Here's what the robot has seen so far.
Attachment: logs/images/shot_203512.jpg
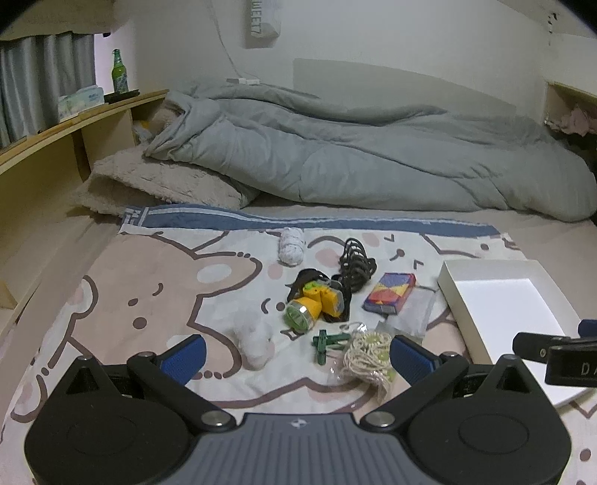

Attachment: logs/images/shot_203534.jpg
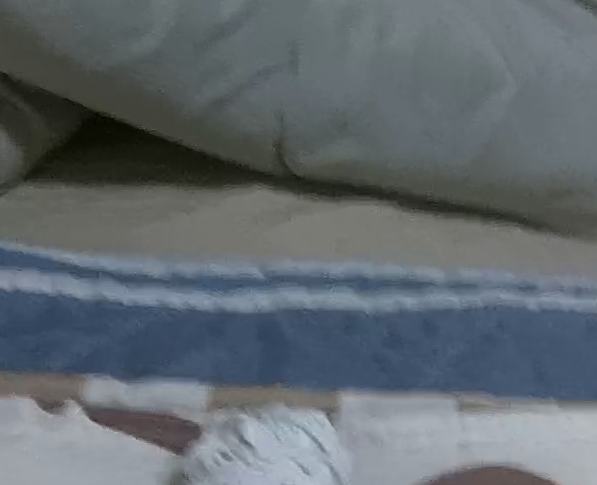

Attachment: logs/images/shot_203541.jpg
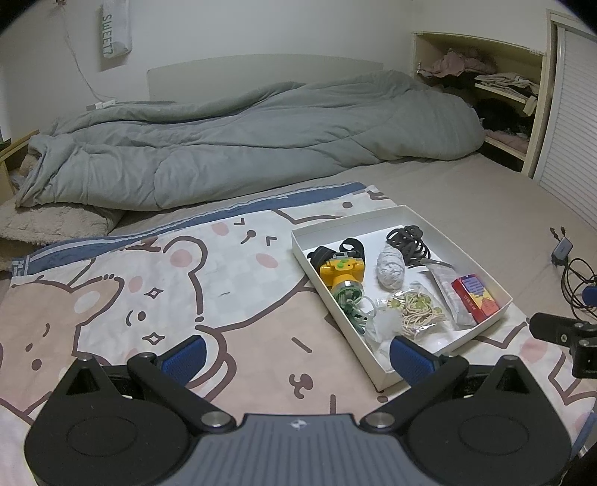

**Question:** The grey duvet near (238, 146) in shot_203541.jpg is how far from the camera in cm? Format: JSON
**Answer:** {"answer_cm": 72.6}

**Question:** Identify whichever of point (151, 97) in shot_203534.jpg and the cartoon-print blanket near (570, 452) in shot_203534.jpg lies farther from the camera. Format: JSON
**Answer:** {"answer": "point (151, 97) in shot_203534.jpg"}

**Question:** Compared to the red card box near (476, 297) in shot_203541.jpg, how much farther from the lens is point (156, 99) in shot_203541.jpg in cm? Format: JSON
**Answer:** {"answer_cm": 51.1}

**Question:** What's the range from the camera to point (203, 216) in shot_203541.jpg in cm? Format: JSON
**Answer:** {"answer_cm": 63.0}

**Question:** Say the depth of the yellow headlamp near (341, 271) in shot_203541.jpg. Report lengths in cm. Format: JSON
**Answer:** {"answer_cm": 41.7}

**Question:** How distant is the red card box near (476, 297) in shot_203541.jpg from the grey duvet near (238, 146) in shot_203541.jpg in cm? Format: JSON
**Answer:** {"answer_cm": 69.7}

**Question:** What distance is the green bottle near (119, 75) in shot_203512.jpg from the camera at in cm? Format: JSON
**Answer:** {"answer_cm": 77.2}

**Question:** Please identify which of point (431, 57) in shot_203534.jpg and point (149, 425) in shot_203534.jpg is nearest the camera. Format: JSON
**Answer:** {"answer": "point (149, 425) in shot_203534.jpg"}

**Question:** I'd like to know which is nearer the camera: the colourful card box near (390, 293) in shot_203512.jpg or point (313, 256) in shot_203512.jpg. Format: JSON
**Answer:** {"answer": "colourful card box near (390, 293) in shot_203512.jpg"}

